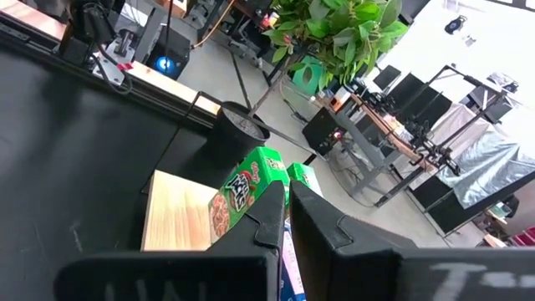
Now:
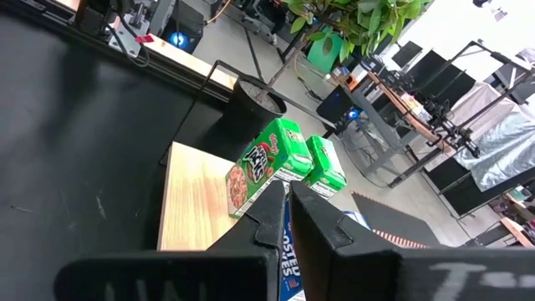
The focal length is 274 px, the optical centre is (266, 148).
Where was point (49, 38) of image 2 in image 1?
[32, 67]
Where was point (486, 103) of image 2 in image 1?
[463, 123]
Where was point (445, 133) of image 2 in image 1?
[427, 152]
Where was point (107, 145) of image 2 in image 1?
[87, 175]
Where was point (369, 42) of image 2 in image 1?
[346, 72]
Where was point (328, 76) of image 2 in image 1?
[313, 98]
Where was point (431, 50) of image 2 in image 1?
[410, 73]
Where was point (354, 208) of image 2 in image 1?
hidden
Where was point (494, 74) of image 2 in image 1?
[468, 96]
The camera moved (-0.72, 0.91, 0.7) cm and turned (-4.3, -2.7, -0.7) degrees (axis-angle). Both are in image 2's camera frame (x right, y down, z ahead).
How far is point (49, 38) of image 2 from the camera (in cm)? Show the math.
In image 1: (32, 67)
Lens distortion: small
Corrected for the turn = (32, 67) rotated by (4.3, 2.7, 0.7) degrees = (49, 45)
Disparity in y = 45 - 38 = 7 px, too small to triangulate
Depth by eye ~ 43.8 cm
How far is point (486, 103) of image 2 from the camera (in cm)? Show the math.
In image 1: (463, 123)
Lens distortion: small
Corrected for the turn = (463, 123) rotated by (4.3, 2.7, 0.7) degrees = (486, 103)
Disparity in x = 486 - 486 = 0 px, too small to triangulate
Depth by eye ~ 311.5 cm
